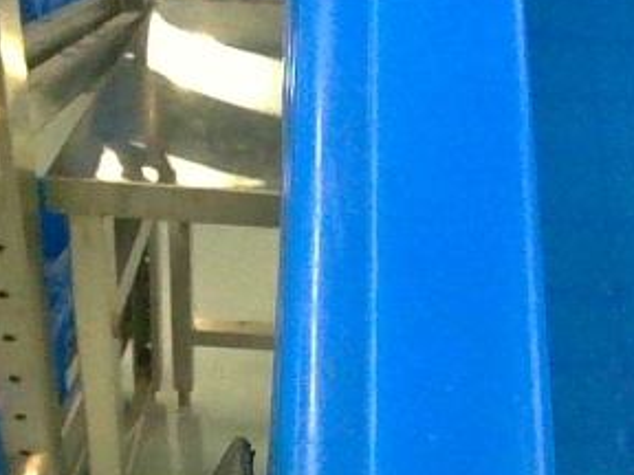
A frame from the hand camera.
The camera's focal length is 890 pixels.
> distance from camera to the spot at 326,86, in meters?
0.088 meters
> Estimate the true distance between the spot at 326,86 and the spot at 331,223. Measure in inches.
0.6 inches
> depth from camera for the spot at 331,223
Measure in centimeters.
8.2 centimeters
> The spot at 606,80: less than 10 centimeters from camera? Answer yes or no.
No
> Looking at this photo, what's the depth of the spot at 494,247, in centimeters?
7.5 centimeters
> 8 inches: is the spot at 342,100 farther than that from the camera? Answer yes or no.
No
